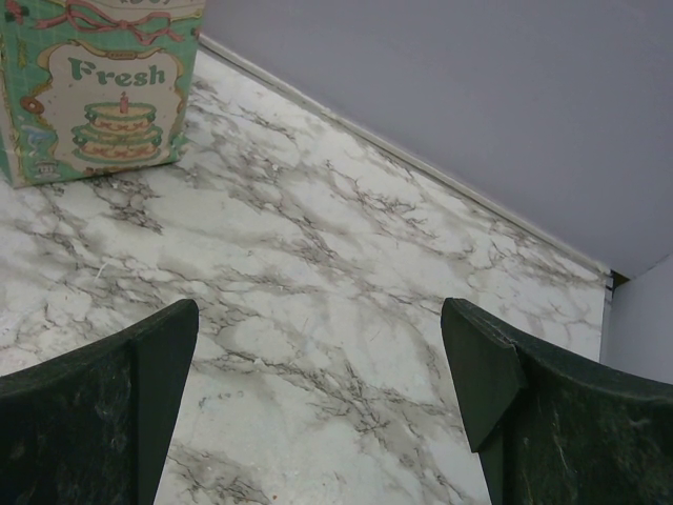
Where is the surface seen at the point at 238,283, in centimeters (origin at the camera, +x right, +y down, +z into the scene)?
(-11.4, 3.3, 47.1)

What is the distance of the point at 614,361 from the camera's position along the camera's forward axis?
22.08 inches

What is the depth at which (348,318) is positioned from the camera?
0.48 meters

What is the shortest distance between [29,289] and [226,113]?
1.171 ft

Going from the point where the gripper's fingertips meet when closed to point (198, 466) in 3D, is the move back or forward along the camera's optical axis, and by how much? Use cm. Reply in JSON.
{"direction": "forward", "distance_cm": 21.3}

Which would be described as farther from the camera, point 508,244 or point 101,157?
point 508,244

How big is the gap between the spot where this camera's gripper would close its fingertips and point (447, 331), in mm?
45

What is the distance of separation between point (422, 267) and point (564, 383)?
1.599 ft

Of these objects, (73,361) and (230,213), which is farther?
(230,213)

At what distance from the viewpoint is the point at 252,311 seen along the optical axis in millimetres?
457

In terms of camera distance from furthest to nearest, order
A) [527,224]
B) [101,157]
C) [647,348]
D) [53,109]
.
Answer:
[527,224] → [647,348] → [101,157] → [53,109]

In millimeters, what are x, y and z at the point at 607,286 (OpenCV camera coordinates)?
(421, 51, 642)

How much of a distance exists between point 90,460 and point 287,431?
340 mm

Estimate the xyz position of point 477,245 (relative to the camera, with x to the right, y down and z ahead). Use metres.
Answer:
(0.204, -0.013, 0.607)

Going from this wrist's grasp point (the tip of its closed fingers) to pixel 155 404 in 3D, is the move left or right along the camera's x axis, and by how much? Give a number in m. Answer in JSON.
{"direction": "left", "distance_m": 0.043}

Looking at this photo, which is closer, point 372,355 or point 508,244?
point 372,355

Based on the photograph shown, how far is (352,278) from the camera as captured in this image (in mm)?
516

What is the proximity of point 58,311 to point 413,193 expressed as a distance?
0.48 metres

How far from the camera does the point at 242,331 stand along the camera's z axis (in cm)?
44.1

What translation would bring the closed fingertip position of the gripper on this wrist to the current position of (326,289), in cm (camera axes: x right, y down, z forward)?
(-0.8, 2.4, 34.8)

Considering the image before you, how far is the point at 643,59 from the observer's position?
468mm

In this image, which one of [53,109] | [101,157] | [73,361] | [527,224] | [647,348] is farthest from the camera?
[527,224]

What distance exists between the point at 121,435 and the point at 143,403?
1.2cm

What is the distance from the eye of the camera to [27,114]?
0.40m

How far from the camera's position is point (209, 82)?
2.144 ft

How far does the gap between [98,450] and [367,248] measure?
47.4cm

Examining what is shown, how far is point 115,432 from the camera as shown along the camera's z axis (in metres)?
0.09
